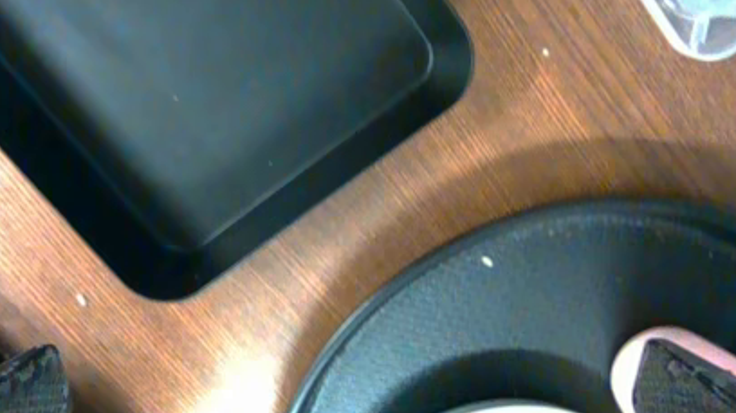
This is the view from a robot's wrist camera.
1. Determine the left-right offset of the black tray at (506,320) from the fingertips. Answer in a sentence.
The lateral shift required before the jaws line up with the black tray at (506,320) is 3.2 inches right.
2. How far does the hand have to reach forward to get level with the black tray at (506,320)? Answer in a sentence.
The forward offset of the black tray at (506,320) from the gripper's fingertips along the approach axis is 7.2 inches.
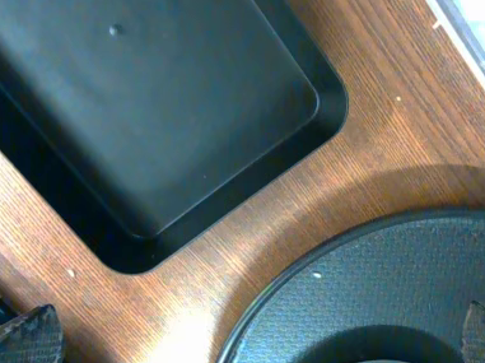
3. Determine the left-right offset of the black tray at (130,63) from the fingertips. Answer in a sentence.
The lateral shift required before the jaws line up with the black tray at (130,63) is 3.6 inches left.
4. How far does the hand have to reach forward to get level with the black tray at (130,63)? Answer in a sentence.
The forward offset of the black tray at (130,63) from the gripper's fingertips along the approach axis is 8.4 inches.
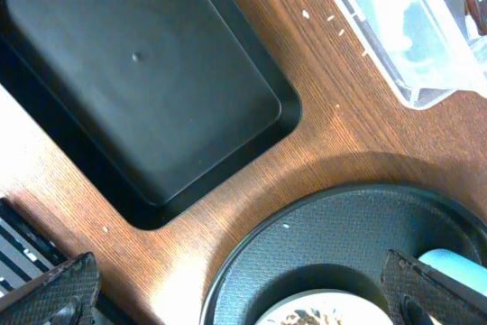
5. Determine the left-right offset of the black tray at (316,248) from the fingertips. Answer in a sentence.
The lateral shift required before the jaws line up with the black tray at (316,248) is 3.2 inches right.
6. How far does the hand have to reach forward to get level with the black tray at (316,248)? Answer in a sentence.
The forward offset of the black tray at (316,248) from the gripper's fingertips along the approach axis is 7.1 inches.
